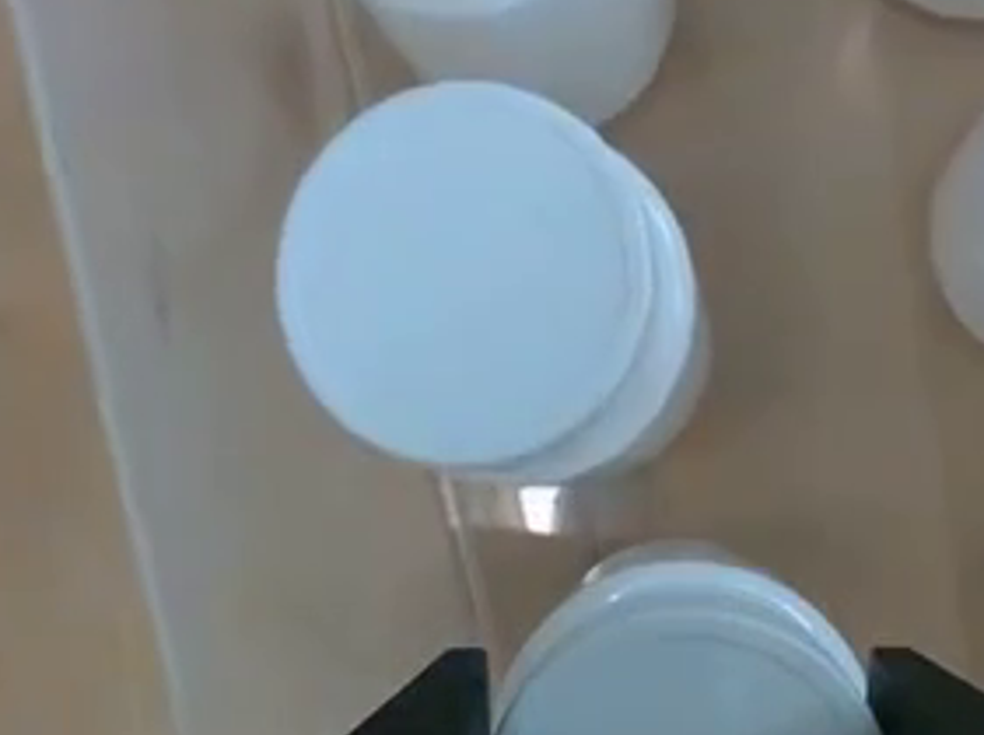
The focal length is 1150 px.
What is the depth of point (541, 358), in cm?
10.5
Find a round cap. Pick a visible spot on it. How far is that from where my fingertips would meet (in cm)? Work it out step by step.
Where the fingertips would meet: pixel (708, 715), depth: about 10.9 cm
Round cap: pixel (467, 232), depth: about 10.6 cm
Ahead = object depth - fingertip depth = 10.6 - 10.9 = -0.3 cm
Right of the fingertips: about -2.3 cm
Down from the fingertips: about -4.5 cm
Total distance = sqrt(ahead^2 + right^2 + down^2) = sqrt((-0.3)^2 + (-2.3)^2 + (-4.5)^2) = 5.1 cm
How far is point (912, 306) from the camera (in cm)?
17.2
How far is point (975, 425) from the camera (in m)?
0.171
